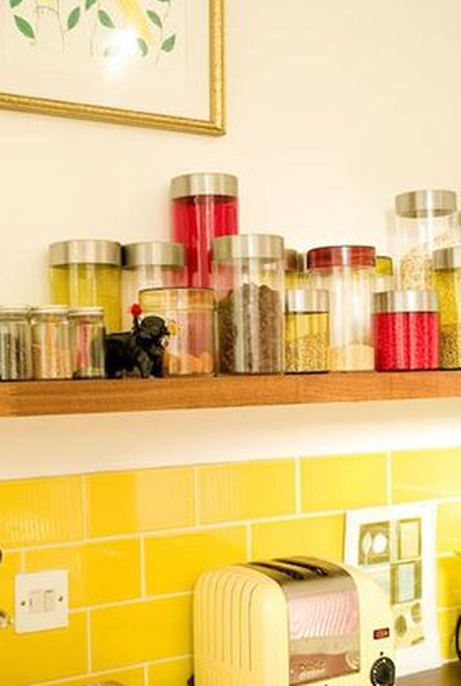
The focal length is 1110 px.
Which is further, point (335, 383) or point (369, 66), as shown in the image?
point (369, 66)

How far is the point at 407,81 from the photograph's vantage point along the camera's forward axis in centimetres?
221

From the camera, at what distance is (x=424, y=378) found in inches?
70.8

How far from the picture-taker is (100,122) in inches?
71.5

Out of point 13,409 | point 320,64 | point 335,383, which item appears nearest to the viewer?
point 13,409

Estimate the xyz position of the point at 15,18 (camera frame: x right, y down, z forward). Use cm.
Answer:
(-33, -50, 172)

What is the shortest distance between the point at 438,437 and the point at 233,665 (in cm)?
71

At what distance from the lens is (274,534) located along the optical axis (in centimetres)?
199

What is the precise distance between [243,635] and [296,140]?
897 mm

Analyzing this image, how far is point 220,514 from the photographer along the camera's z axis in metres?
1.93

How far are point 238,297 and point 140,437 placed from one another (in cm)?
33

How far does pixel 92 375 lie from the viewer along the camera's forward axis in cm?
152

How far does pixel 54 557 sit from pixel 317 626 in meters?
0.43

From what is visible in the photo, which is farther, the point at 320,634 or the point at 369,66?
the point at 369,66

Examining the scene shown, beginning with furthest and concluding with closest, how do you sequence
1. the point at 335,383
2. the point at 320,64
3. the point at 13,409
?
the point at 320,64 > the point at 335,383 > the point at 13,409

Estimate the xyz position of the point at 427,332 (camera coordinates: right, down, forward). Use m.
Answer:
(0.33, -0.02, 1.85)

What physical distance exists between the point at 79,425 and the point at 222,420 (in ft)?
0.91

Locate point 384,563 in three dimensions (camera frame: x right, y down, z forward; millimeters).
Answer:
(295, 422, 2107)

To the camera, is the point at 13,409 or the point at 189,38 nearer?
the point at 13,409

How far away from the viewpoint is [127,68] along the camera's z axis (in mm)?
1836

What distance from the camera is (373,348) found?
185 centimetres

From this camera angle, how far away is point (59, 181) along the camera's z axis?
5.81ft

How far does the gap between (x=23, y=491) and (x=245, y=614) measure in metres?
0.40
